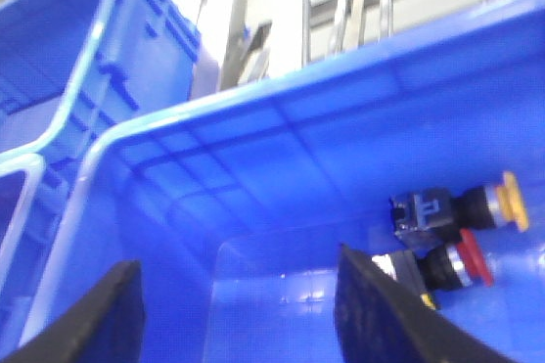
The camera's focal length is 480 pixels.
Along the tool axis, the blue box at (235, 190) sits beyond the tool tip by 24.5 cm.
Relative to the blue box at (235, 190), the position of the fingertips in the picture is lower.
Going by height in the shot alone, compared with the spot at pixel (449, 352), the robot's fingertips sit higher.
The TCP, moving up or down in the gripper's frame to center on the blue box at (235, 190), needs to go 8.4 cm down.
